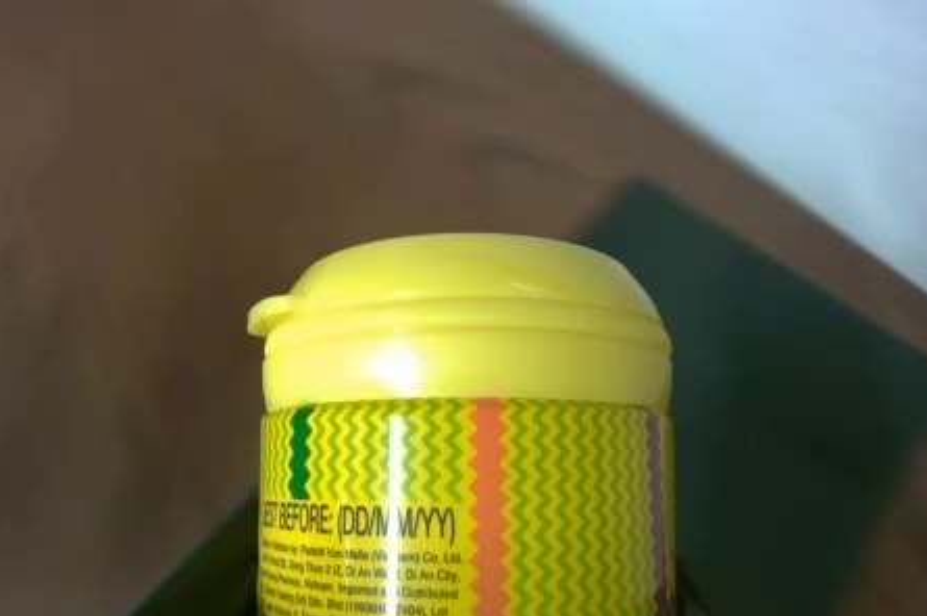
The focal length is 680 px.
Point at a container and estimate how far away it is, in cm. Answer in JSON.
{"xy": [467, 594], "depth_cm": 6.6}
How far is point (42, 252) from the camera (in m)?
0.395
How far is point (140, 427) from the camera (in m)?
0.350
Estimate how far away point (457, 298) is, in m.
0.072
